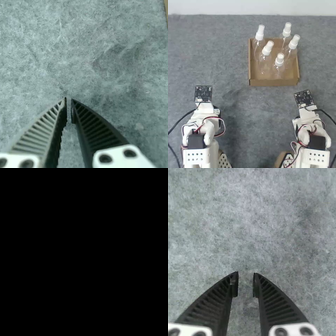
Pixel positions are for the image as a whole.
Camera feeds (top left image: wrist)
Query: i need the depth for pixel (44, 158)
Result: Around 0.076 m
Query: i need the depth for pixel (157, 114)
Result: Around 0.162 m
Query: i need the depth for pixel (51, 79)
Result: Around 0.174 m
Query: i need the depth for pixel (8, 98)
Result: Around 0.172 m
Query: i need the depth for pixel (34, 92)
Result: Around 0.173 m
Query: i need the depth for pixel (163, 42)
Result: Around 0.176 m
